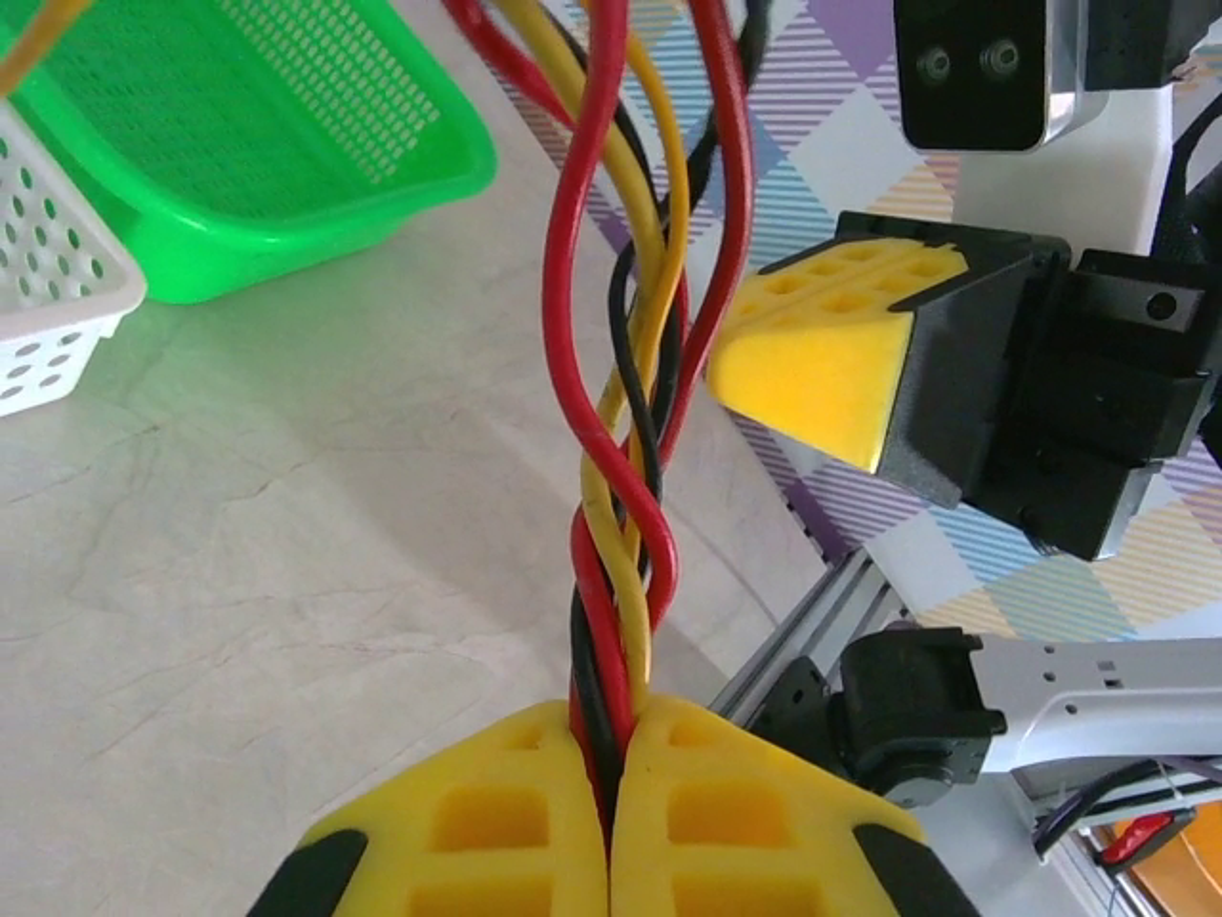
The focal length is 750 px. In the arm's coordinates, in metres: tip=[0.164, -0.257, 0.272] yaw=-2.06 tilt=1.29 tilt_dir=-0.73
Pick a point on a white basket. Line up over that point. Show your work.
White basket: pixel (69, 281)
Going straight down, the gripper lands: below the picture
Gap right in the picture ≈ -0.115 m
Gap up in the picture ≈ 0.220 m
Picture right, in the arm's axes = (cos(yaw), sin(yaw)) = (cos(-2.06), sin(-2.06)) = (-0.470, -0.883)
Picture up, in the arm's axes = (-sin(yaw), cos(yaw)) = (0.883, -0.470)
Move = gap right · picture right + gap up · picture up = -0.115 · (-0.470, -0.883) + 0.220 · (0.883, -0.470) = (0.248, -0.002) m
Goal = tip + move = (0.164, -0.257) + (0.248, -0.002) = (0.412, -0.259) m
Distance to move = √(0.248² + (-0.002)²) = 0.248 m
Lined up already (within 0.02 m)? 0.248 ≥ 0.02, so no
